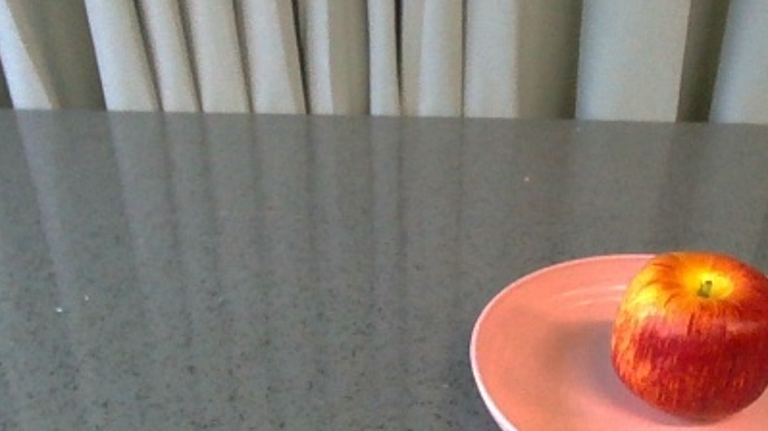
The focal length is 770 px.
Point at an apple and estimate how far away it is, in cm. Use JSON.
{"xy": [699, 324], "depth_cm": 30.1}
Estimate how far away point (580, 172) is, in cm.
62.4
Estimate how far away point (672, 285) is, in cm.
31.7
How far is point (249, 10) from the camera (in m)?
0.688
